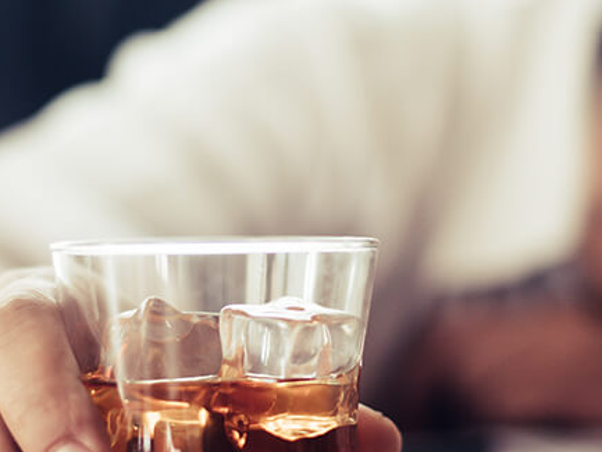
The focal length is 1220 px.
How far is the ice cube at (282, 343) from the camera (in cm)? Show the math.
Edge pixels: (219, 337), (362, 337)
True span ≈ 4.3 cm
Apparent span = 362 − 219 = 143 px
Distance from the camera = focal length × true span ÷ apparent span = 1220 × 4.3 ÷ 143 = 36.7 cm
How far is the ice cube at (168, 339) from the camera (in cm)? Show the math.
Edge pixels: (115, 339), (220, 339)
True span ≈ 3.2 cm
Apparent span = 220 − 115 = 105 px
Distance from the camera = focal length × true span ÷ apparent span = 1220 × 3.2 ÷ 105 = 37.2 cm
